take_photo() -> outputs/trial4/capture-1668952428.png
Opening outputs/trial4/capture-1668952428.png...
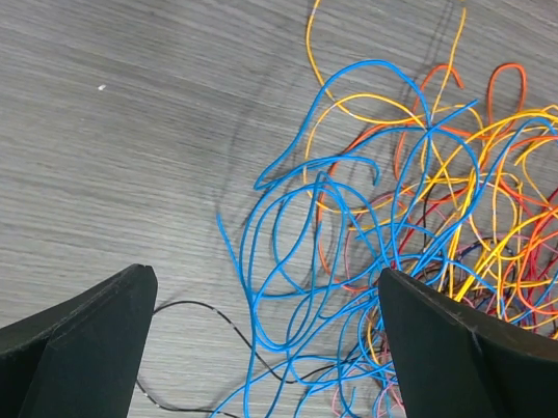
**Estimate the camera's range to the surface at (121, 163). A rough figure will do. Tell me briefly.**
Around 21 centimetres.

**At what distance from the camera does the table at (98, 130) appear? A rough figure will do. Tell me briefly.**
About 21 centimetres from the camera.

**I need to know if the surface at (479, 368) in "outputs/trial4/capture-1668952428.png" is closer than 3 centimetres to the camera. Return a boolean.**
False

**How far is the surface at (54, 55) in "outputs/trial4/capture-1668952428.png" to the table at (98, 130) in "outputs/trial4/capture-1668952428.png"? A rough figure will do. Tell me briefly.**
Close to 4 centimetres.

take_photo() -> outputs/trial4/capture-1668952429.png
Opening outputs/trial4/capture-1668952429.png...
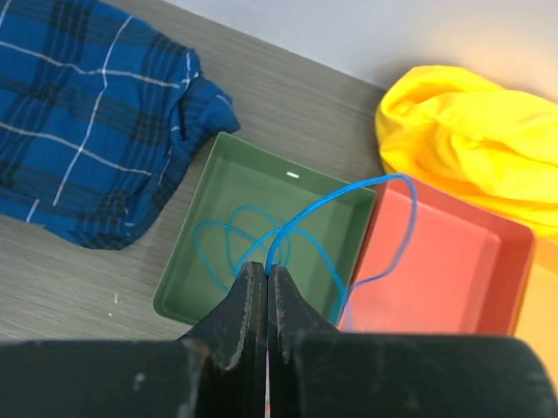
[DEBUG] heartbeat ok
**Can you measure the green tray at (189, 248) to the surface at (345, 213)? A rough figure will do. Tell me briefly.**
Roughly 19 centimetres in a straight line.

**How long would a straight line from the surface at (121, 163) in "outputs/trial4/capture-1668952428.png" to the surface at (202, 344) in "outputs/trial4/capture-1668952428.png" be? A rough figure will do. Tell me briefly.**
Straight line: 13 centimetres.

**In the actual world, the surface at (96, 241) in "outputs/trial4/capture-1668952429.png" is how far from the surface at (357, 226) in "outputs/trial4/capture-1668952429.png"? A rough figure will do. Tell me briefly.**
Looks like 28 centimetres.

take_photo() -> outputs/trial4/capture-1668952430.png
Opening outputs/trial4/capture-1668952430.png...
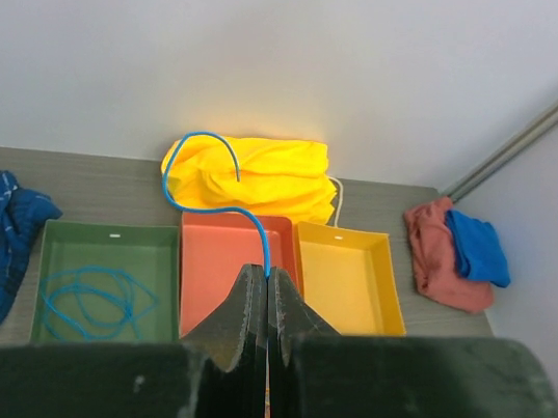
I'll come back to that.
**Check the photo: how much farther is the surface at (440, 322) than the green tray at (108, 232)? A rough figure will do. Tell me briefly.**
Around 18 centimetres deeper.

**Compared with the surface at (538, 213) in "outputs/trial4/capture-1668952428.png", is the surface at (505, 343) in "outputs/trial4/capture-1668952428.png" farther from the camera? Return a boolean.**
False

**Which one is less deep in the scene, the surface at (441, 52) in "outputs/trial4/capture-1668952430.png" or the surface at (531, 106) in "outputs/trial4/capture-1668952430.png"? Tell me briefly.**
Looks like the surface at (441, 52) in "outputs/trial4/capture-1668952430.png".

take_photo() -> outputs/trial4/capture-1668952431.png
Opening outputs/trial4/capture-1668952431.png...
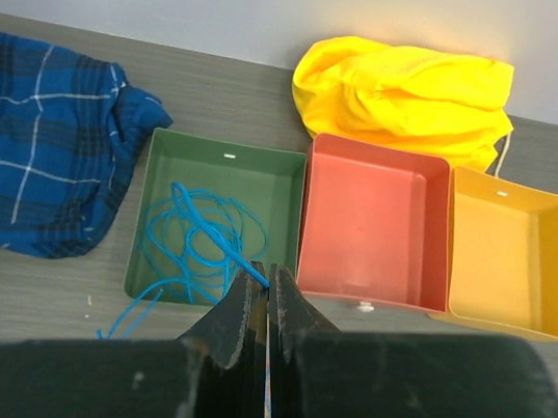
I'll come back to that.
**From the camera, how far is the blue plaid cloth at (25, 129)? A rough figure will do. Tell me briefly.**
Roughly 47 centimetres from the viewpoint.

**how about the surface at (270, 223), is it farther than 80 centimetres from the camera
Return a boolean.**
False

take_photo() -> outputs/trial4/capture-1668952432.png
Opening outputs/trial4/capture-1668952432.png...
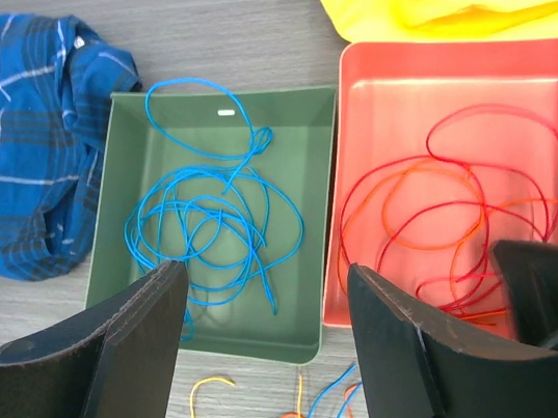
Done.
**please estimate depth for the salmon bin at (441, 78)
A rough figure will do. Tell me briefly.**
The camera is 33 centimetres from the salmon bin at (441, 78).

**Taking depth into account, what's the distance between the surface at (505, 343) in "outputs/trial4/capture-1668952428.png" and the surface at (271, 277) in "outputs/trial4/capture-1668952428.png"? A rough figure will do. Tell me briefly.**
It's about 19 centimetres.

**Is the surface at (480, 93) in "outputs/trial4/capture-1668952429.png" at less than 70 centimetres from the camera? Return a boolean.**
True

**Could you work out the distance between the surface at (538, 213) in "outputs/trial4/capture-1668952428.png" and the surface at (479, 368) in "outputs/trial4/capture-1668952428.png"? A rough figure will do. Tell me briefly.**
That's roughly 27 centimetres.

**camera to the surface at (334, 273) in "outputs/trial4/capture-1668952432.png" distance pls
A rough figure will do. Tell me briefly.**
It's 30 centimetres away.

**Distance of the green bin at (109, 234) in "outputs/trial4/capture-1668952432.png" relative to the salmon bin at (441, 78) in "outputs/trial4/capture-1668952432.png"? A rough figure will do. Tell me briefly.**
Around 29 centimetres.

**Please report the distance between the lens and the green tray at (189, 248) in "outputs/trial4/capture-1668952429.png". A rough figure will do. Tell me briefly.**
Roughly 45 centimetres.

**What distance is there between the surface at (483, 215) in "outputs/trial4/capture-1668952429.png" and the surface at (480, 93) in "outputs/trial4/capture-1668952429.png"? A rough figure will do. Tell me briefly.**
Somewhere around 13 centimetres.

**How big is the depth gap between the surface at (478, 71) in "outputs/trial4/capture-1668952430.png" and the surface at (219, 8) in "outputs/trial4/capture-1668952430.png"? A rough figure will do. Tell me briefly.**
About 16 centimetres.

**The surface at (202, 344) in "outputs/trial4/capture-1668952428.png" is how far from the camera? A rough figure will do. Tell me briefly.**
It's roughly 26 centimetres from the lens.

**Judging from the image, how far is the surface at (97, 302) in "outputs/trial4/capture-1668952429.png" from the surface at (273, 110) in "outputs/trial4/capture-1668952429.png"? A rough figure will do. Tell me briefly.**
I'd say 31 centimetres.

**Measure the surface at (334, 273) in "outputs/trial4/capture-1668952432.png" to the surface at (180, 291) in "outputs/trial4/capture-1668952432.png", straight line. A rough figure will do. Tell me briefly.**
Around 18 centimetres, point to point.

